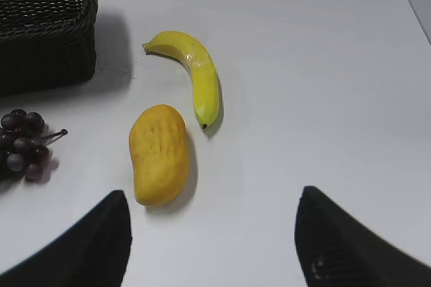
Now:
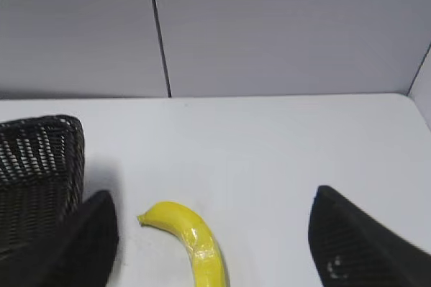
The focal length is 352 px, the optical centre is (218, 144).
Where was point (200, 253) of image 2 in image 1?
[197, 62]
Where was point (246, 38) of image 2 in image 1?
out of view
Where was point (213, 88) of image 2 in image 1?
out of view
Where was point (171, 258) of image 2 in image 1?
[172, 75]
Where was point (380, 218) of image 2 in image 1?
[351, 53]
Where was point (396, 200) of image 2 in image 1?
[365, 42]
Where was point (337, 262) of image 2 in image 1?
on the gripper
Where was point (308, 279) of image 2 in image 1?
[286, 90]
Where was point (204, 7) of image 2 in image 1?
out of view
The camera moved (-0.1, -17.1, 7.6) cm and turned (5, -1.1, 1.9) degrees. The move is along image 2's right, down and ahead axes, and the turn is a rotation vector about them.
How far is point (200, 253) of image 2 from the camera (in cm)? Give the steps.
Same point in image 1: (197, 62)
Lens distortion: small
Without the rotation = (197, 62) rotated by (-5, 1.1, -1.9) degrees = (202, 94)
Disparity in y = 94 - 253 = -159 px
Pixels from centre = 94 - 144 = -50 px
Depth = (focal length · move down - pixels from centre · move ahead) / disparity = (352 · (-17.1) - (-50) · 7.6) / (-159) = (-6019.2 - (-380)) / (-159) = -5639.2 / (-159) = 35.5 cm
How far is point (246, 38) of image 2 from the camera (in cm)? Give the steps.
Same point in image 1: out of view, so can't triangulate
Depth by eye ≈ 48.9 cm
